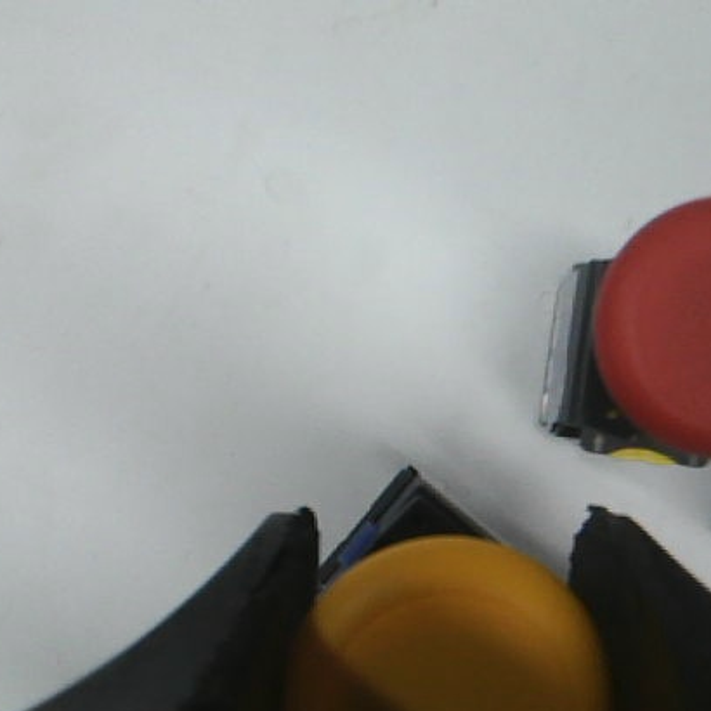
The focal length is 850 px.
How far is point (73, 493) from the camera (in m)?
0.190
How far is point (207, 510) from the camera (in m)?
0.192
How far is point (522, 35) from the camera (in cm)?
19.9
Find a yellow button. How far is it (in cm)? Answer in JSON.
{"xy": [448, 675], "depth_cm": 10.6}
